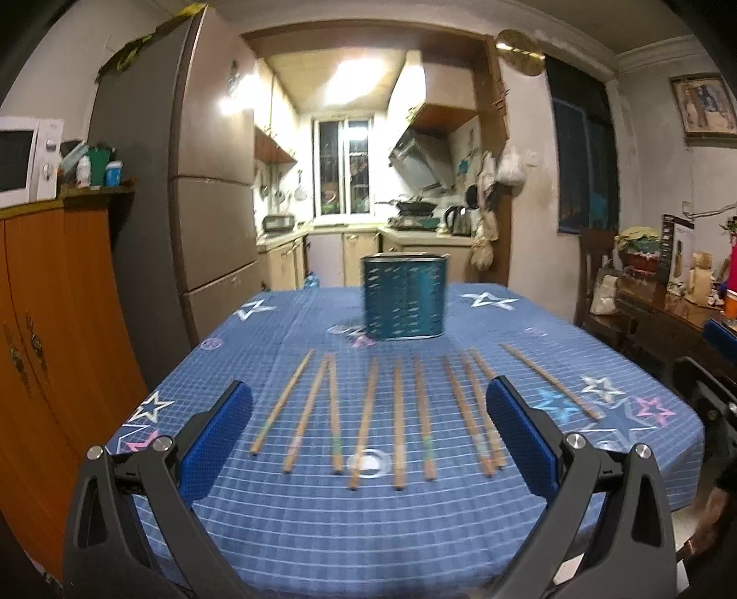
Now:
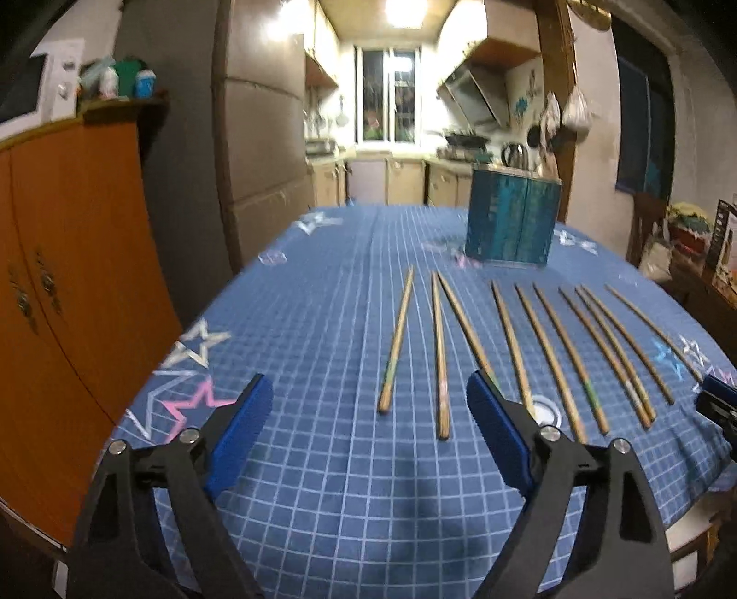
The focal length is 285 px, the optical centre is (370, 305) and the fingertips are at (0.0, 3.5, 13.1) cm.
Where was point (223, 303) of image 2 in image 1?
[172, 380]
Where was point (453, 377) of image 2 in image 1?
[309, 434]
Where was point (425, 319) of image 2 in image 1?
[304, 393]
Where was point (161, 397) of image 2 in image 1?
[125, 439]
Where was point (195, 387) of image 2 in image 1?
[147, 435]
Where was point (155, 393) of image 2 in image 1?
[121, 436]
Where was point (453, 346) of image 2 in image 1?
[317, 413]
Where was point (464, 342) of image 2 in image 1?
[326, 409]
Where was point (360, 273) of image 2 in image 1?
[271, 356]
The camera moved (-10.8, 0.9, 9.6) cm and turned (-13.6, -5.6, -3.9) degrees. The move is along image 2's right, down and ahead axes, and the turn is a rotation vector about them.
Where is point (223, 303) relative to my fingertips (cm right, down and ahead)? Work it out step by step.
In image 1: (172, 380)
Lens distortion: too large to triangulate
Depth ≈ 30.6 cm
Right of the camera ≈ -17.5 cm
Down from the camera ≈ -0.1 cm
Offset = (right, down, depth) − fingertips = (-17.5, -0.1, 30.6) − (0.0, 3.5, 13.1) = (-17.5, -3.6, 17.5) cm
Is that point where the fingertips would close? no
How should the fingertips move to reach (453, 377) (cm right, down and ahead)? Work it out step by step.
In image 1: (309, 434)
Lens distortion: too large to triangulate
Depth ≈ 20.8 cm
Right of the camera ≈ 6.4 cm
Down from the camera ≈ 5.6 cm
Offset = (right, down, depth) − fingertips = (6.4, 5.6, 20.8) − (0.0, 3.5, 13.1) = (6.4, 2.1, 7.7) cm
Is that point where the fingertips would close? no
